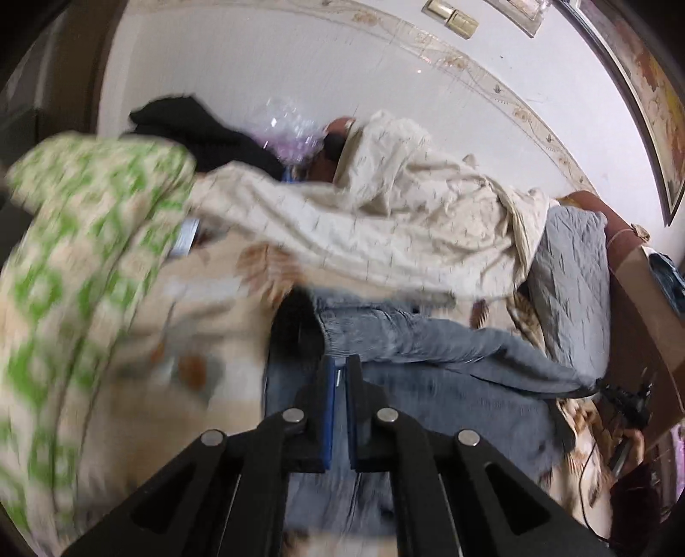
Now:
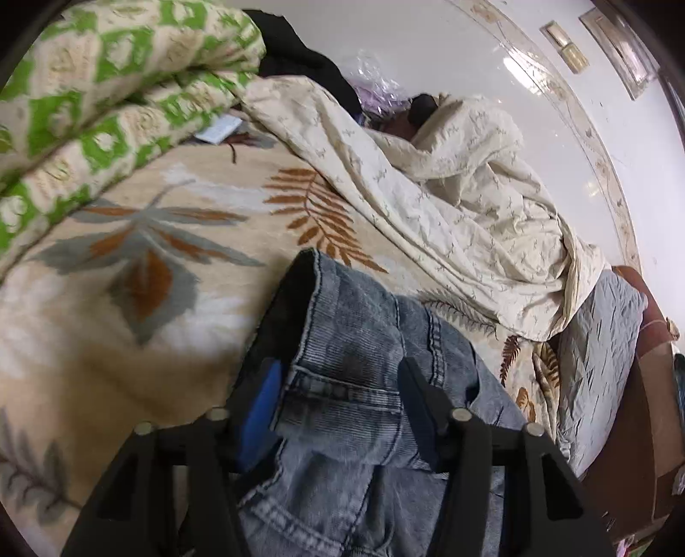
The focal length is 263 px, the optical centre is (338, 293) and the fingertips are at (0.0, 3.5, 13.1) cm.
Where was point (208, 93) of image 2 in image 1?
[167, 218]
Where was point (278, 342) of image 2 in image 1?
[285, 371]
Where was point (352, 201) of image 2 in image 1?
[299, 257]
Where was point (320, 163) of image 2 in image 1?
[266, 236]
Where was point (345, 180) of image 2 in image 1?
[289, 241]
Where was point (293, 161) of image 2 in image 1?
[246, 244]
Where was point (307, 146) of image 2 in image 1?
[253, 225]
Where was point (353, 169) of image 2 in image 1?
[294, 228]
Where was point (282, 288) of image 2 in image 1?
[272, 342]
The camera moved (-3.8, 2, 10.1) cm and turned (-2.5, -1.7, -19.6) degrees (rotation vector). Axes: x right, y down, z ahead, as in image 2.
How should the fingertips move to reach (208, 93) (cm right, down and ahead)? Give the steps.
Match in image 1: (167, 218)
Lens distortion: too large to triangulate
Depth by eye ≈ 17.9 cm
Right of the camera ≈ -12.8 cm
Down from the camera ≈ -19.7 cm
Offset = (right, down, depth) − fingertips = (-12.8, -19.7, 17.9) − (0.0, 3.5, 13.1) = (-12.8, -23.2, 4.8) cm
Would the fingertips close on that exact spot? no
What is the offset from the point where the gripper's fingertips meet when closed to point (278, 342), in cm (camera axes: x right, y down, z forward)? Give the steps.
Match in image 1: (285, 371)
Lens distortion: too large to triangulate
Depth by eye ≈ 15.4 cm
Right of the camera ≈ -3.6 cm
Down from the camera ≈ 3.0 cm
Offset = (right, down, depth) − fingertips = (-3.6, 3.0, 15.4) − (0.0, 3.5, 13.1) = (-3.6, -0.5, 2.3) cm
Would the fingertips close on that exact spot? no
